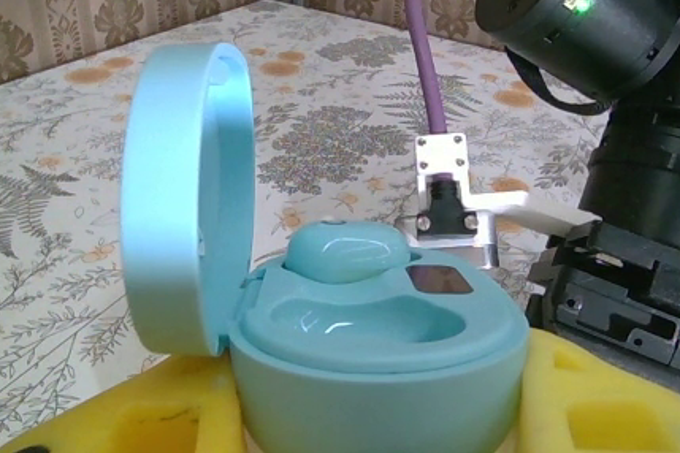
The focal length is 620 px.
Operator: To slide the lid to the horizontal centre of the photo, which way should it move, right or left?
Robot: Right
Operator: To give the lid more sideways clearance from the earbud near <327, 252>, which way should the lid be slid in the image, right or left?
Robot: Left
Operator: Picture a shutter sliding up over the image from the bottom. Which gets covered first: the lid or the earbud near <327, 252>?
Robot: The earbud
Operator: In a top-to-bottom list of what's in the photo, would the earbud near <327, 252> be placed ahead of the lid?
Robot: No
